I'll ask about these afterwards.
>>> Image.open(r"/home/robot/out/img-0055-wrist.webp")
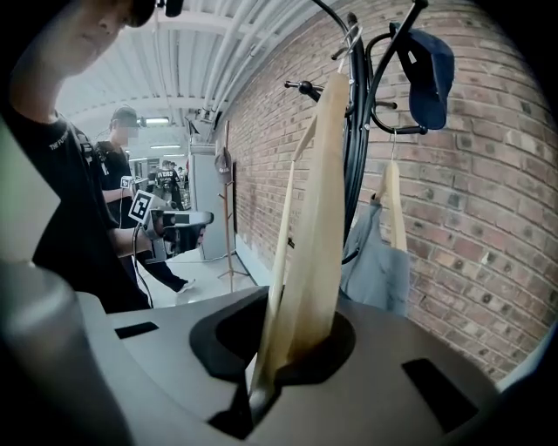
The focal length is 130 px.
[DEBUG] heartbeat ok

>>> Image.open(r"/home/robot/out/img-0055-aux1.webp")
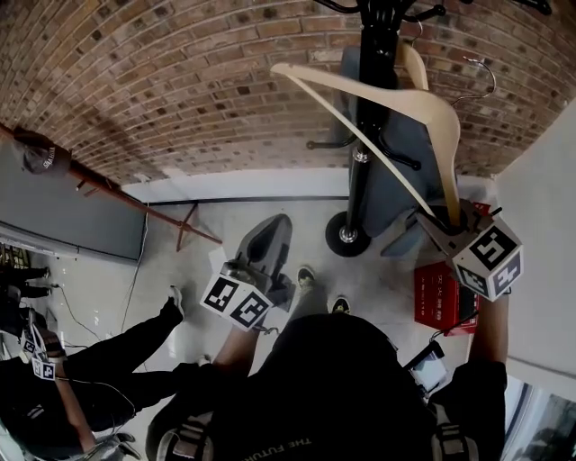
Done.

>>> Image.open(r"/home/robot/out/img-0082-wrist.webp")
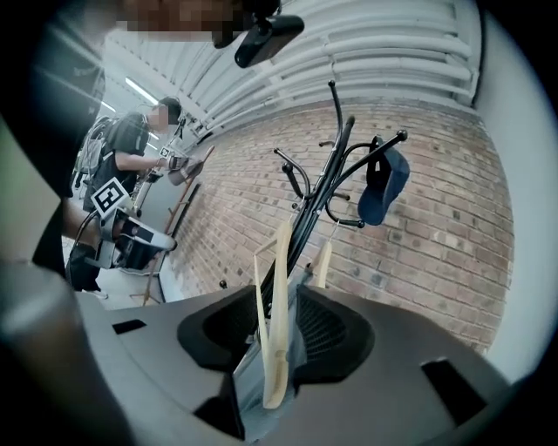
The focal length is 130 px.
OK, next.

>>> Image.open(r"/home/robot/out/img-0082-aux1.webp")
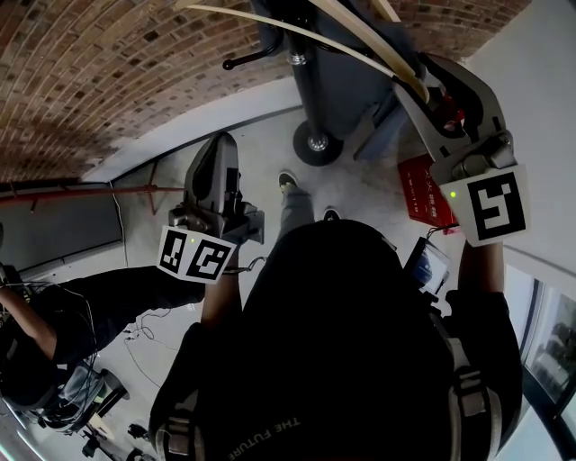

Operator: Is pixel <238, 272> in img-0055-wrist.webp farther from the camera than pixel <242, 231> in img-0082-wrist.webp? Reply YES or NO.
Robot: YES
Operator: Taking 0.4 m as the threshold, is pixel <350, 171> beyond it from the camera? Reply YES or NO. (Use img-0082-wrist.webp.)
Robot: NO
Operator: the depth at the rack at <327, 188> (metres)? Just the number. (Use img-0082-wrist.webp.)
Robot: 0.31
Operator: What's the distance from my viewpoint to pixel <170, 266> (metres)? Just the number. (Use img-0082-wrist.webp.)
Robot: 1.34
